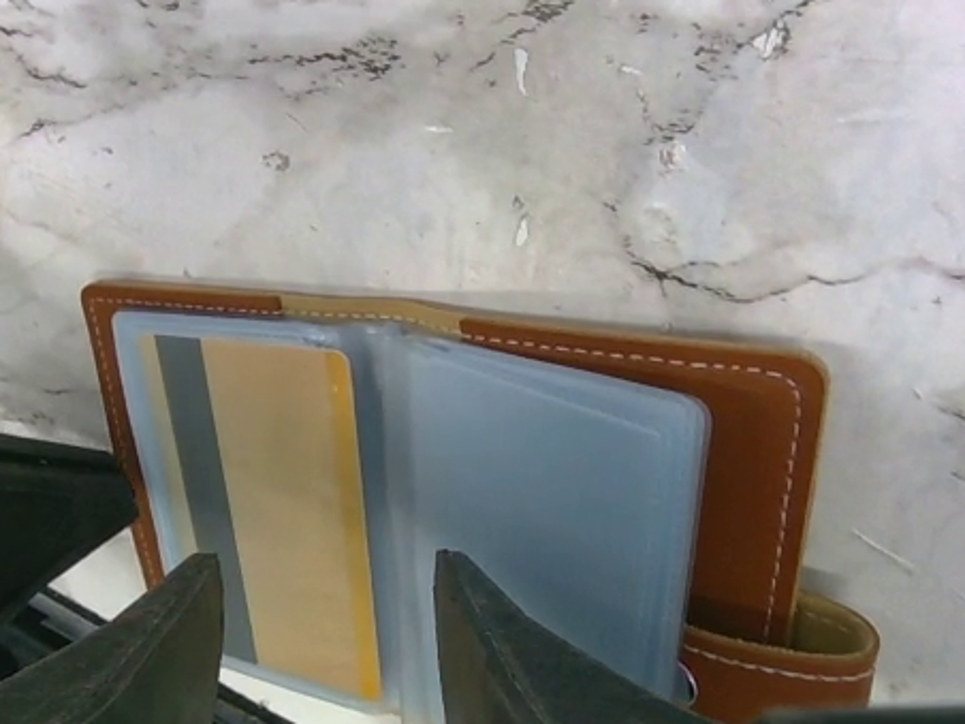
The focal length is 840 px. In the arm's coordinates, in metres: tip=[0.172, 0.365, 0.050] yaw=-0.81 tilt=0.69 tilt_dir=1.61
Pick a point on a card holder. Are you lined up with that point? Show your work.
Card holder: pixel (314, 453)
Going straight down, the gripper lands at: (395, 511)
Offset right in the image ≈ -0.017 m
Offset up in the image ≈ 0.009 m
Image right, in the arm's axes = (cos(yaw), sin(yaw)) = (cos(-0.81), sin(-0.81)) = (0.689, -0.724)
Image up, in the arm's axes = (-sin(yaw), cos(yaw)) = (0.724, 0.689)
Move = offset right * image right + offset up * image up = -0.017 * (0.689, -0.724) + 0.009 * (0.724, 0.689) = (-0.005, 0.019) m
New position = tip + move = (0.172, 0.365) + (-0.005, 0.019) = (0.167, 0.384) m
Length of the move = sqrt((-0.005)^2 + 0.019^2) = 0.01965 m
Lined up (within 0.02 m)? 0.01965 < 0.02, so yes
